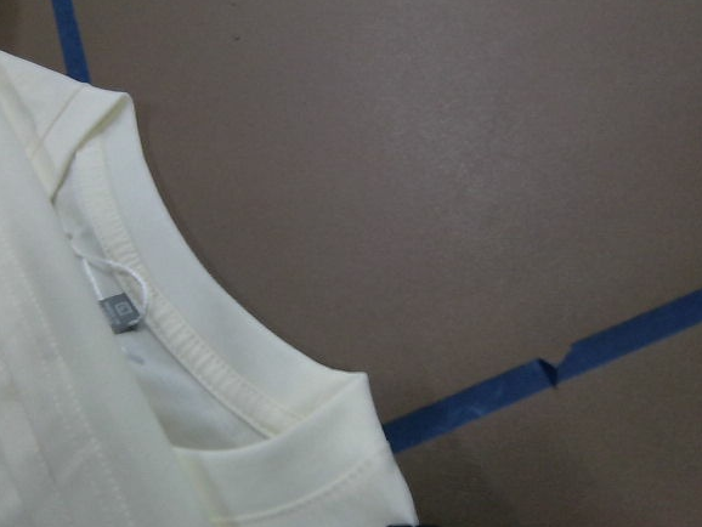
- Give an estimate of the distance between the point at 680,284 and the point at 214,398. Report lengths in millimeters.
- About 162mm apart.
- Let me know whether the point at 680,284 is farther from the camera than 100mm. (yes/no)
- yes
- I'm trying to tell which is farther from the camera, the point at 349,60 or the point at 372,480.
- The point at 349,60, it's more distant.
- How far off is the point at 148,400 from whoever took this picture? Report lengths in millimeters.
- About 195mm.
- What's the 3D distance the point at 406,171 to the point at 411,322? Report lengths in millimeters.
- Roughly 62mm in a straight line.
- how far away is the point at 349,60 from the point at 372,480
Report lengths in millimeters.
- My estimate is 170mm.
